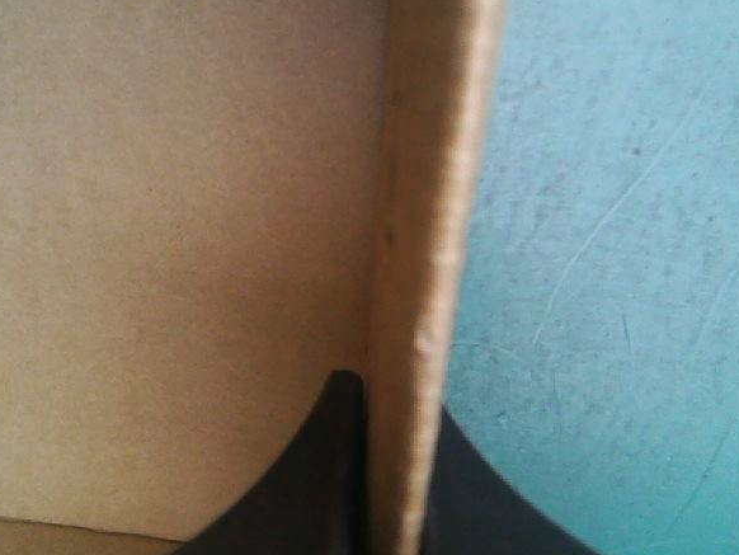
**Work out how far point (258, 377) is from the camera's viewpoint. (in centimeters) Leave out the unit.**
17.5

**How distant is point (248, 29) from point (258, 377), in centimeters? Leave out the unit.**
9.2

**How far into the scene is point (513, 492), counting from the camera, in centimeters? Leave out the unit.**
7.9

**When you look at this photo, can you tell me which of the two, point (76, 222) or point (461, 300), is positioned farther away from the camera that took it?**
point (461, 300)

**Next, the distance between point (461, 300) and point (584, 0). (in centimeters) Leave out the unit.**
9.5

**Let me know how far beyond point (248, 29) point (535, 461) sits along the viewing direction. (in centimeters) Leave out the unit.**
4.9

